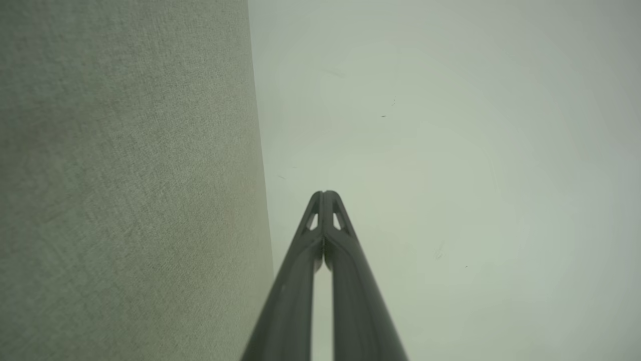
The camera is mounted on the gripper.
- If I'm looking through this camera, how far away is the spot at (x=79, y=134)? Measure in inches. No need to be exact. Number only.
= 4
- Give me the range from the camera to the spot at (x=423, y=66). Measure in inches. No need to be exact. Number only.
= 19
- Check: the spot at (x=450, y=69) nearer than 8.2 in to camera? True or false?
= false
